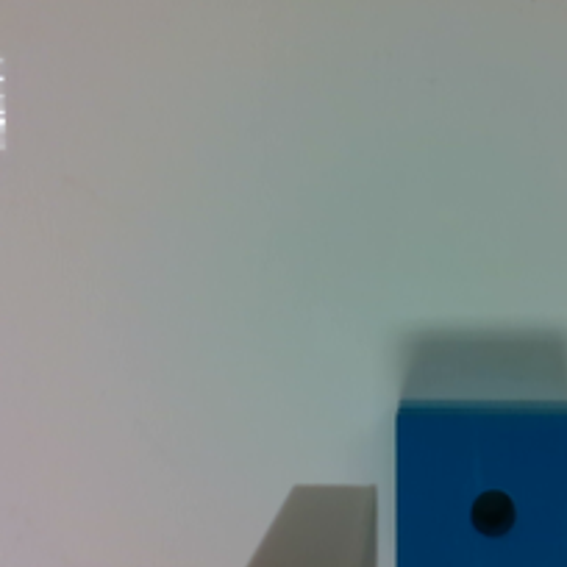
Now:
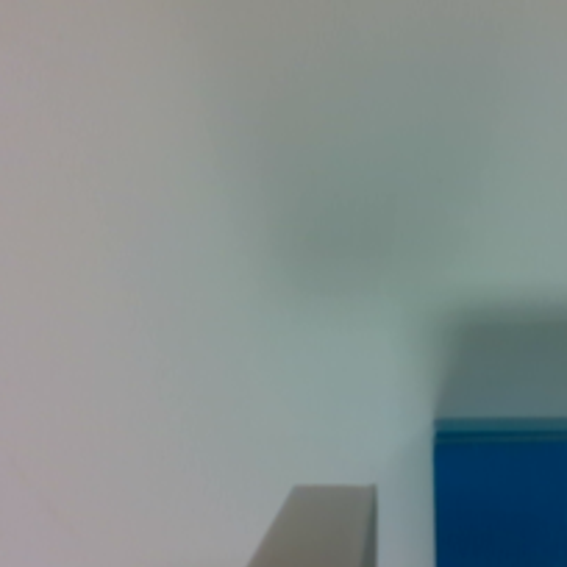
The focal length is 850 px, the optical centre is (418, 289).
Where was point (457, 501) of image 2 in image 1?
[408, 448]
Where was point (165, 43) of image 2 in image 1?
[234, 164]
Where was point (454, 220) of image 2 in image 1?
[413, 277]
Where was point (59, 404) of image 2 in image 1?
[167, 388]
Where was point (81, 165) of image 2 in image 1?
[181, 240]
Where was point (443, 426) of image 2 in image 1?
[402, 404]
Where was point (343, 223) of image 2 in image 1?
[343, 278]
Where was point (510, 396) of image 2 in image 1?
[446, 386]
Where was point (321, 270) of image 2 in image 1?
[329, 307]
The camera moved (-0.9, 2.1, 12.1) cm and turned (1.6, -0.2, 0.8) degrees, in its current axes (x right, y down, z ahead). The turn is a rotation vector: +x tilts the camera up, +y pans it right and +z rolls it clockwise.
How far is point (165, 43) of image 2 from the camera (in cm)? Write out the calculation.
In image 1: (234, 164)
Lens distortion: small
Corrected for the turn = (234, 164) rotated by (-1.6, 0.2, -0.8) degrees = (236, 191)
Parallax in y = 191 - 43 = 148 px
Pixels from centre = 191 - 289 = -98 px
Depth = (focal length * move down - pixels from centre * move ahead) / parallax = (850 * 2.1 - (-98) * 12.1) / 148 = (1785 - (-1185.8)) / 148 = 2970.8 / 148 = 20.1 cm
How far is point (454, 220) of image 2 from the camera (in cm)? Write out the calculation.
In image 1: (413, 277)
Lens distortion: small
Corrected for the turn = (413, 277) rotated by (-1.6, 0.2, -0.8) degrees = (416, 301)
Parallax in y = 301 - 220 = 81 px
Pixels from centre = 301 - 289 = 12 px
Depth = (focal length * move down - pixels from centre * move ahead) / parallax = (850 * 2.1 - 12 * 12.1) / 81 = (1785 - 145.2) / 81 = 1639.8 / 81 = 20.2 cm
